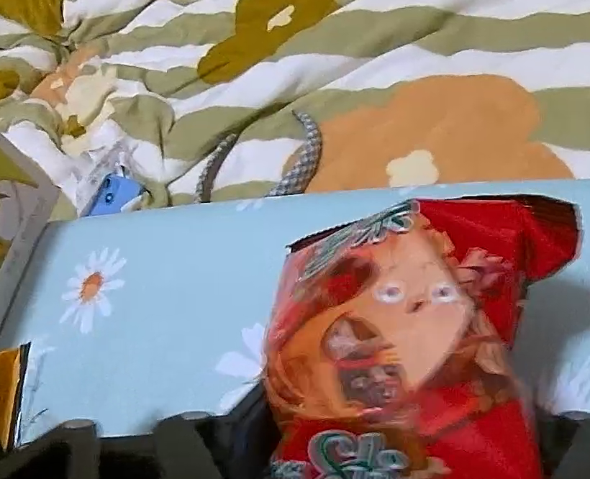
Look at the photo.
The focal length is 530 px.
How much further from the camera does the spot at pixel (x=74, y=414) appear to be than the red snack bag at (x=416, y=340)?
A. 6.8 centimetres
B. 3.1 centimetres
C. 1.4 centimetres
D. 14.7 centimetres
D
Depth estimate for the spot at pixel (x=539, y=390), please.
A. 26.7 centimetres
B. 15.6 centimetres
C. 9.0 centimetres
B
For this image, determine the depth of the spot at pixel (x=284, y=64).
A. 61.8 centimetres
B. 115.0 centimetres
A
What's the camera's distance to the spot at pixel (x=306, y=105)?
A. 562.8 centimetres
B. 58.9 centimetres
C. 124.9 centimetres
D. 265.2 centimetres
B
